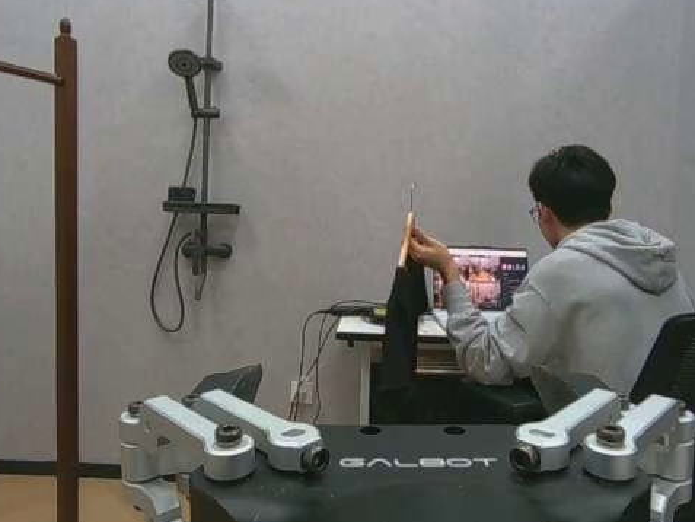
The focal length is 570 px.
[request] Find any garment. Give the pixel, then the depth in cm.
[reply] (402, 322), 119 cm
[request] For my depth test, please say which of pixel (612, 235) and pixel (539, 48) is the farther object. Tell me briefly.
[reply] Probably pixel (539, 48).
[request] how far is pixel (149, 328) from pixel (98, 306) in real life
Tell me briefly.
[reply] 22 cm or so.
